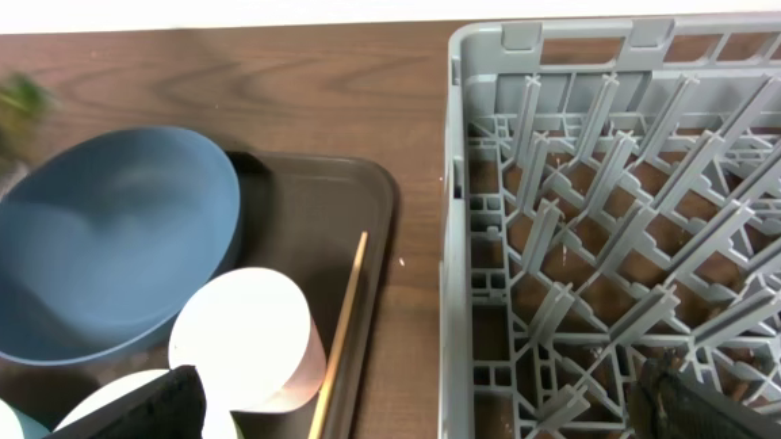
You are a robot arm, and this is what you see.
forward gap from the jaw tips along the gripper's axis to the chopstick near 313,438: 13 centimetres
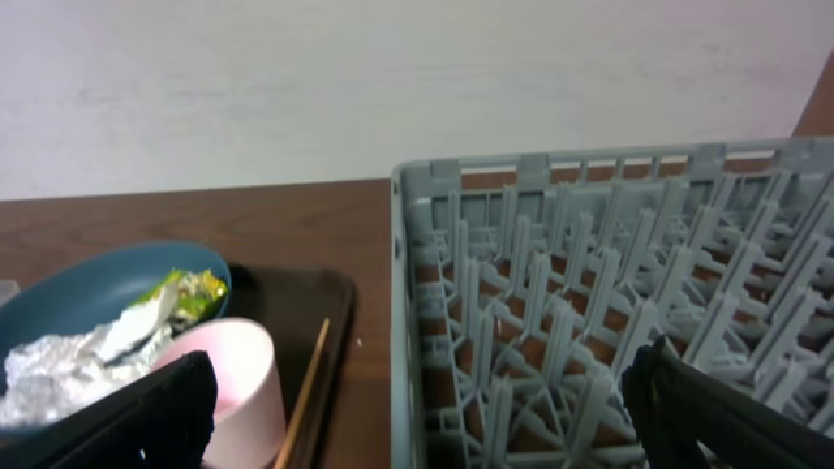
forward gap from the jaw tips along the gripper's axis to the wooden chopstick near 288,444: 13 centimetres
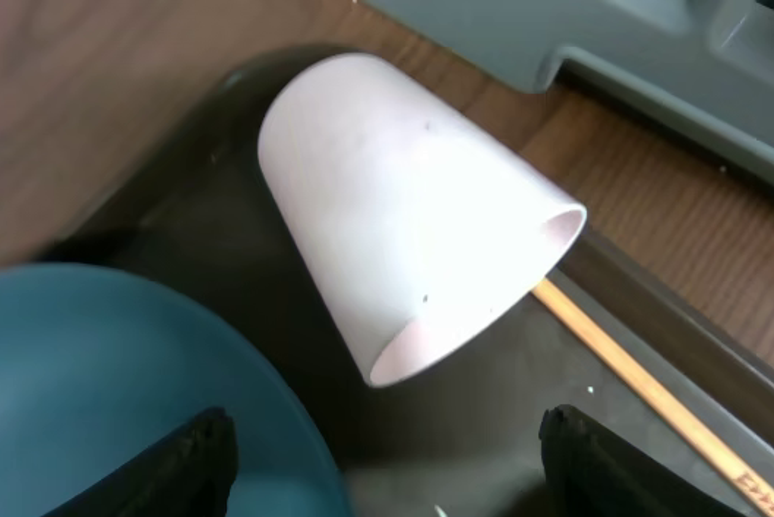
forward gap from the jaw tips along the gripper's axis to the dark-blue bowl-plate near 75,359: 6 centimetres
